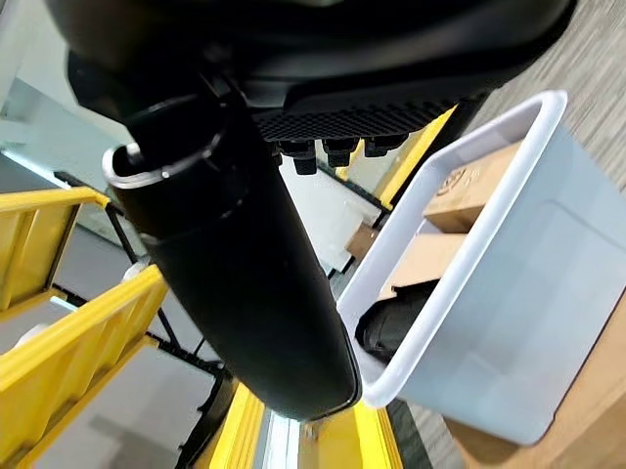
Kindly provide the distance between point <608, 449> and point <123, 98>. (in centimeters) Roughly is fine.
62
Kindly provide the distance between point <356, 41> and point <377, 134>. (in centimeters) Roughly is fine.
3
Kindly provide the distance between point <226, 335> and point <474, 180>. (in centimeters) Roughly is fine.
58
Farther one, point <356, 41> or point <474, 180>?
point <474, 180>
